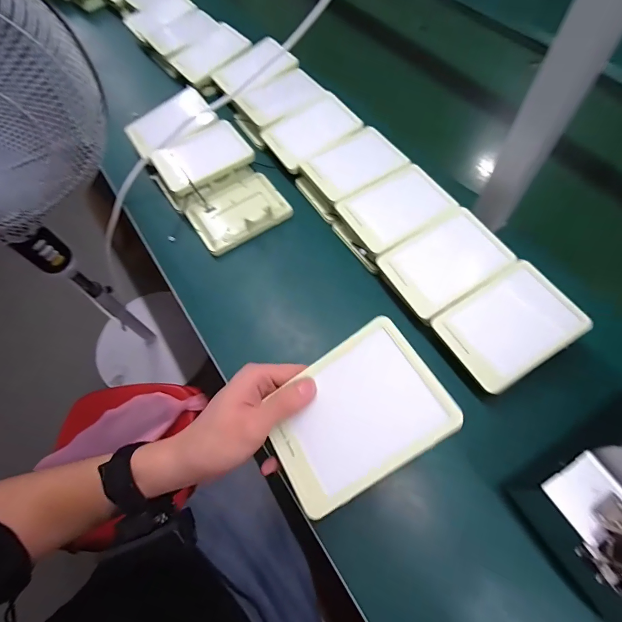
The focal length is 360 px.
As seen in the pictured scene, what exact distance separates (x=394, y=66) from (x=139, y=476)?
2.561 feet

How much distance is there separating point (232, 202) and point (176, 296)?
0.535 ft

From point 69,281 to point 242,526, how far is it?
2.071ft

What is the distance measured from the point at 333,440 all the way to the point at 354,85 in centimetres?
63.4

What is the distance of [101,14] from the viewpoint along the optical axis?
84.5cm

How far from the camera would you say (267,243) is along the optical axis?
517 mm

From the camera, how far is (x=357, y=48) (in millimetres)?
681

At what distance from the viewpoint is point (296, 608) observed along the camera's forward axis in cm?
43.8

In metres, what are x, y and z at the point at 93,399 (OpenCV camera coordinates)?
(-0.436, 0.178, 0.715)

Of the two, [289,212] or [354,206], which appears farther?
[354,206]

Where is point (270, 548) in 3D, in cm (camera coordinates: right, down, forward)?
(-5.2, 30.6, 46.1)

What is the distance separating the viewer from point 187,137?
0.55 meters

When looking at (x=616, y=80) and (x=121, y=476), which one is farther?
(x=616, y=80)

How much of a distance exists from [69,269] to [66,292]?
0.07m

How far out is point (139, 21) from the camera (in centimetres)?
73.4

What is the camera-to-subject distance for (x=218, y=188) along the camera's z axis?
0.54 m

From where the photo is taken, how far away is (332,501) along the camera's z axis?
0.26 meters

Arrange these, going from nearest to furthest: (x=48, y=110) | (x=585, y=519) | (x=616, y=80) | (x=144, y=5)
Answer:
1. (x=585, y=519)
2. (x=48, y=110)
3. (x=616, y=80)
4. (x=144, y=5)

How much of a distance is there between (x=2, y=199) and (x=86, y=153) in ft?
0.45

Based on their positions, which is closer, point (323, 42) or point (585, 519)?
point (585, 519)

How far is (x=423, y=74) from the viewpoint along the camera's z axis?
0.69m

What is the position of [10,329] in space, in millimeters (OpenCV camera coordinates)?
(-639, 39, 759)

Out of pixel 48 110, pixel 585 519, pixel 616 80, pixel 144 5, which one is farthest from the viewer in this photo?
pixel 144 5
